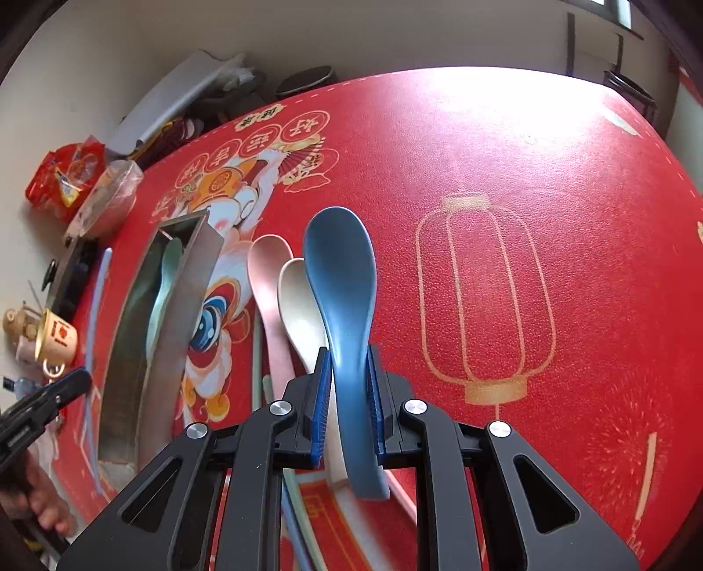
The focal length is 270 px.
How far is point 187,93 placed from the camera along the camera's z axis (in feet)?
2.01

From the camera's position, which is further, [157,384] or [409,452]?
[157,384]

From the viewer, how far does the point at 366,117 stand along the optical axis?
0.924ft

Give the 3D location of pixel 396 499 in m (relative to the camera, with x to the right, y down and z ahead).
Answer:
(0.029, 0.118, 0.120)

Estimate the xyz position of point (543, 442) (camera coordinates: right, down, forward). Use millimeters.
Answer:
(113, 87, 107)

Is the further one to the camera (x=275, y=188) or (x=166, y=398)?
(x=275, y=188)

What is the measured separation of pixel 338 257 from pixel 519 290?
11.7cm

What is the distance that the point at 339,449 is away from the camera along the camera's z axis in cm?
13.0

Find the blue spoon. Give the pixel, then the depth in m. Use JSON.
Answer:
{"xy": [341, 272], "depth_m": 0.132}

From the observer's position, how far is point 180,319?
0.20 metres

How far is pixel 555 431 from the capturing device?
10.7 cm

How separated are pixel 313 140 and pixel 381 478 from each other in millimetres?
328

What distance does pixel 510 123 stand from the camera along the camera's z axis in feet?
0.70

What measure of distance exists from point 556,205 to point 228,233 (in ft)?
1.00

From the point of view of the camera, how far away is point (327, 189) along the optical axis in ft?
0.78

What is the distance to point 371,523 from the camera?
11.6 centimetres

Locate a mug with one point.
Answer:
(55, 336)

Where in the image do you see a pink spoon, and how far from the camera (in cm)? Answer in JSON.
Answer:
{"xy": [268, 272], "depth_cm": 19.7}

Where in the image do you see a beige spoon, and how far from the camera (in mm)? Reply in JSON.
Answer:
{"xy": [299, 299], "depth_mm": 174}

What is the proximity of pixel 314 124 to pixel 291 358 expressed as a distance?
30.0 cm
